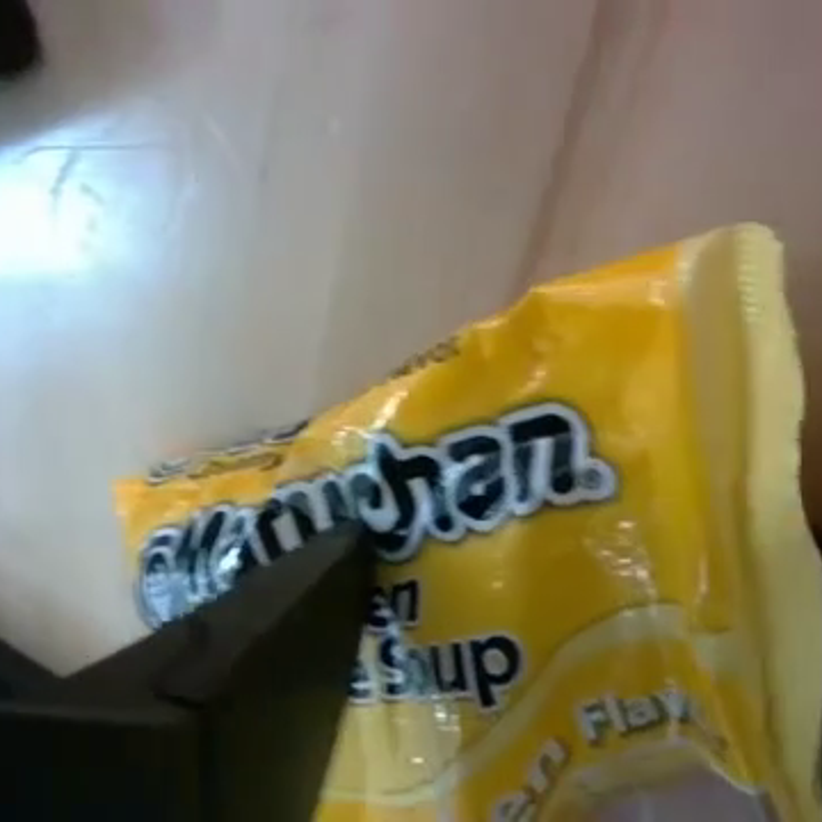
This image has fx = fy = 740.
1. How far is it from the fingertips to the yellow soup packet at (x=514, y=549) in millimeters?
That's about 26 millimeters.
